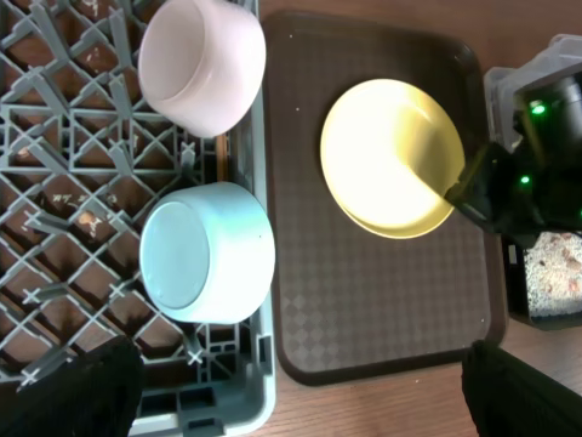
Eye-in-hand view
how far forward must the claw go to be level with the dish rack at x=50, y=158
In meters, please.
Looks like 0.224 meters.
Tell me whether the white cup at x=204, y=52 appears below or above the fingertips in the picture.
In the picture, the white cup at x=204, y=52 is above the fingertips.
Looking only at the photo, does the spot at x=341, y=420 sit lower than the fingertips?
Yes.
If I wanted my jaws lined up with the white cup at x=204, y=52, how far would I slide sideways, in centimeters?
Around 7.3 centimeters left.
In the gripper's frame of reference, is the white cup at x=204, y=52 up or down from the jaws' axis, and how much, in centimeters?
It's 5.5 centimeters up in the gripper's frame.
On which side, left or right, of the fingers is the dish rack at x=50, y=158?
Hmm, left.
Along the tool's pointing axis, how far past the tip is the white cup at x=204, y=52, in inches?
9.6 inches along the approach axis.
